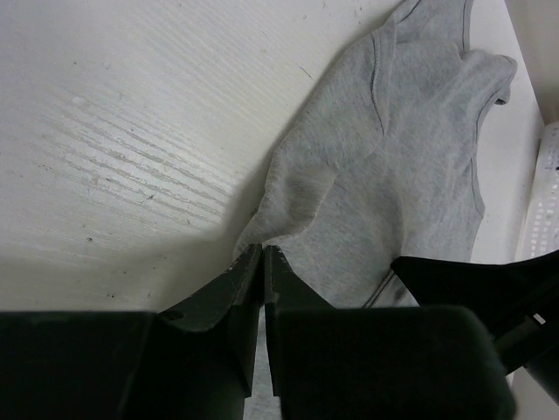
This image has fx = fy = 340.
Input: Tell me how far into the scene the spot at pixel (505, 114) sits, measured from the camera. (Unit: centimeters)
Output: roughly 44.5 centimeters
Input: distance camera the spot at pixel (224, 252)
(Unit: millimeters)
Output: roughly 168 millimeters
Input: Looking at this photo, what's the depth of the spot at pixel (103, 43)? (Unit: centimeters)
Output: roughly 12.3 centimeters
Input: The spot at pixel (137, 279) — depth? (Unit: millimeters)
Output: roughly 140 millimeters
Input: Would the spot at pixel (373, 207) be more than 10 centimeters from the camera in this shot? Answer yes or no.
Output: yes
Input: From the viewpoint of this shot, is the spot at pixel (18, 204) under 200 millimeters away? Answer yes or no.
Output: yes
